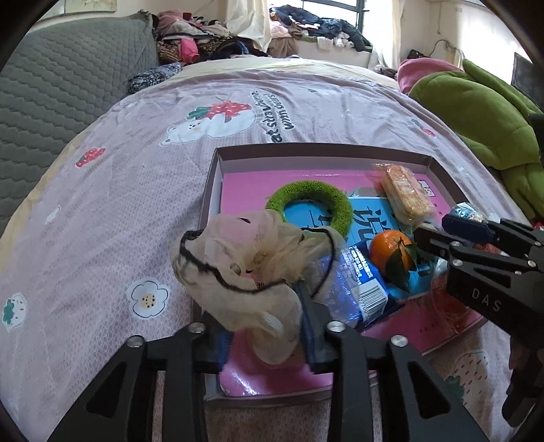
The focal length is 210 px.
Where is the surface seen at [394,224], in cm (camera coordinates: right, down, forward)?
(12.7, -0.9, 18.3)

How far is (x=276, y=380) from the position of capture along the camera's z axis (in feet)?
0.35

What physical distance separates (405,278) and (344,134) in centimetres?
25.2

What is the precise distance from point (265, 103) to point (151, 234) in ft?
1.06

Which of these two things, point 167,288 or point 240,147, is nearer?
point 167,288

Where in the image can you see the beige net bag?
(245, 269)

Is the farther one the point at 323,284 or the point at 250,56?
the point at 250,56

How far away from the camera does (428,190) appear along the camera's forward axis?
0.21 metres

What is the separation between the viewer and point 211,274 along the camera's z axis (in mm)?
83

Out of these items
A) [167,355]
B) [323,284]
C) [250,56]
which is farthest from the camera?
[250,56]

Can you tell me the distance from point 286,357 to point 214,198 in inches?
5.63

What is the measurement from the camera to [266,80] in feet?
1.55

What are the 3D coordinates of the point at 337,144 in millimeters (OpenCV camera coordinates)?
(78, -102, 216)

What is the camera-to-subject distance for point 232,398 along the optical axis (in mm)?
94

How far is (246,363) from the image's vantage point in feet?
0.37

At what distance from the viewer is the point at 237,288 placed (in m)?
0.08

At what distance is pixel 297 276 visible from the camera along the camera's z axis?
0.11m

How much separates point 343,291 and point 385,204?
13.9 cm
